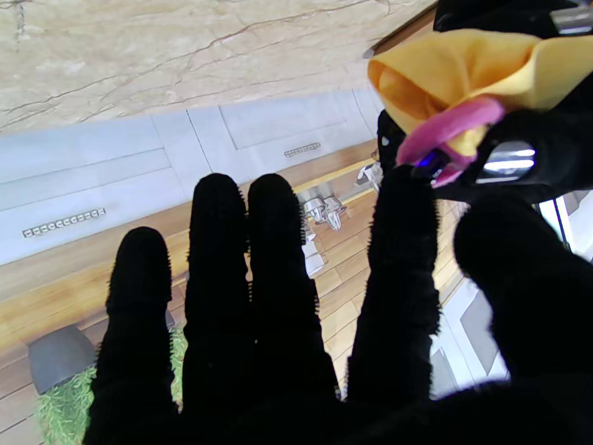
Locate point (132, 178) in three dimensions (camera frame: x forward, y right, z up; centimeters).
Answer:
(39.4, -19.6, 5.2)

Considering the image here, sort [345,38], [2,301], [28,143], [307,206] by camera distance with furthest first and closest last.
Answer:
1. [307,206]
2. [345,38]
3. [28,143]
4. [2,301]

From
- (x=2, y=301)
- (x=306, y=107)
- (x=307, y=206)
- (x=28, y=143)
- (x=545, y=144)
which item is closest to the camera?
(x=545, y=144)

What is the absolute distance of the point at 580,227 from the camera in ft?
6.296

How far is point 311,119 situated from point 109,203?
353 mm

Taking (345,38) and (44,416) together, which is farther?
(345,38)

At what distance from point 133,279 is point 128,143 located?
1.142 feet

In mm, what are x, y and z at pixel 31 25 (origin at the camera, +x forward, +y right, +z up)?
(192, -158, 118)

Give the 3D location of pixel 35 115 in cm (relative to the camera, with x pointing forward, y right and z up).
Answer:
(29.9, -24.1, 9.8)

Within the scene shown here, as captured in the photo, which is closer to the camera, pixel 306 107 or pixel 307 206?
pixel 307 206

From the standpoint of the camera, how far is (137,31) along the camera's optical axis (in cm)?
23.5

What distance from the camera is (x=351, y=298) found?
1.730 ft

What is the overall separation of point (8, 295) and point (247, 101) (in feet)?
1.259

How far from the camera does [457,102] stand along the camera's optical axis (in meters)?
0.094

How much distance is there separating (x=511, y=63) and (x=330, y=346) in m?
0.446

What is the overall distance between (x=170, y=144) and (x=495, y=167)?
1.344 ft

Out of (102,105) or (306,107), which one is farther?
(306,107)

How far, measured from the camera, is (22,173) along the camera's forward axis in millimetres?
329

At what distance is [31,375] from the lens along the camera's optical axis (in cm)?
31.1

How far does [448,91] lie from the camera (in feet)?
0.315

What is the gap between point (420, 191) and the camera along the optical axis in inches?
3.66

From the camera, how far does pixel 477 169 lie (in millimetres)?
94

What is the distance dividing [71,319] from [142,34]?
0.931ft
